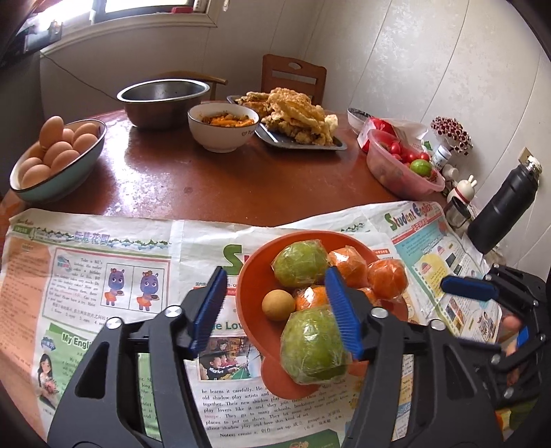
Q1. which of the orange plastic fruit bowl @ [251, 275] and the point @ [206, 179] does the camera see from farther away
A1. My answer is the point @ [206, 179].

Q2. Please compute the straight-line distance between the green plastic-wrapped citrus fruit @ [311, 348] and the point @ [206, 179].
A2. ~0.239 metres

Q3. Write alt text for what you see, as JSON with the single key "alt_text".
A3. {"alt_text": "A black gripper reaches over a bowl of plastic-wrapped fruit on a wooden table partly covered with printed paper, with other bowls of food behind it."}

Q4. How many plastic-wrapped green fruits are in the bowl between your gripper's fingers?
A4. Two green fruits.

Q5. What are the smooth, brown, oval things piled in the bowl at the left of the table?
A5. They are brown eggs.

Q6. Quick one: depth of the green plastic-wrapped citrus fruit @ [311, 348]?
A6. Around 0.101 metres.

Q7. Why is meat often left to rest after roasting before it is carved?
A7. Resting lets the juices settle back into the meat, so less runs out when it is cut.

